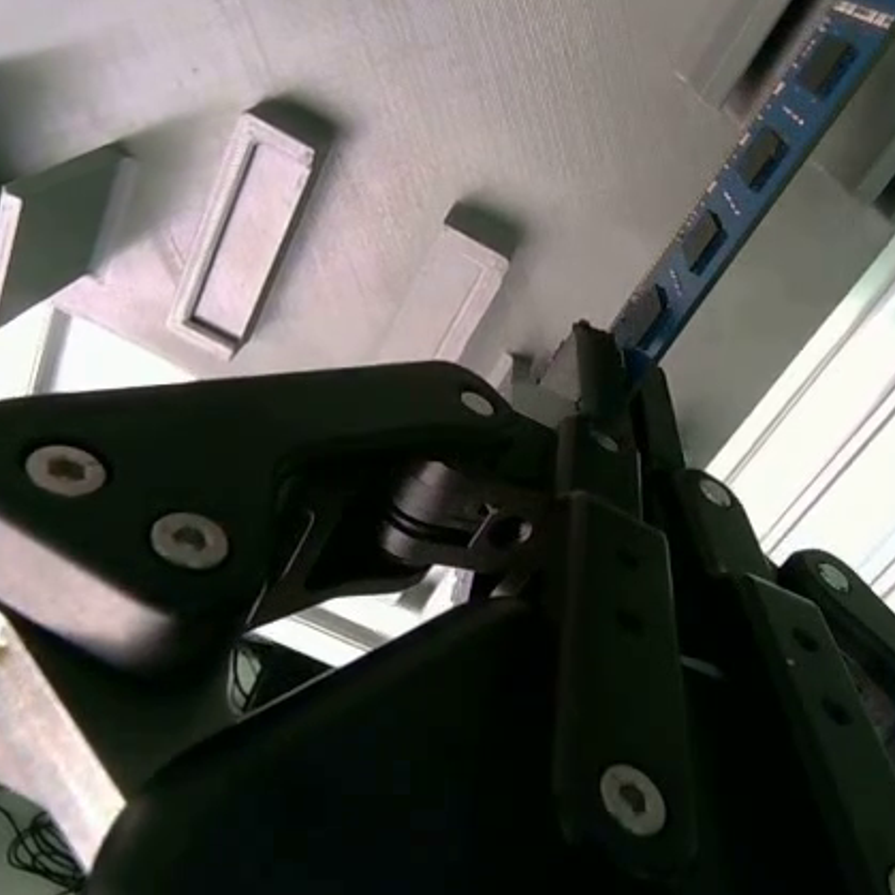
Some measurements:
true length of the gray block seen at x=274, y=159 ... 5.8 centimetres
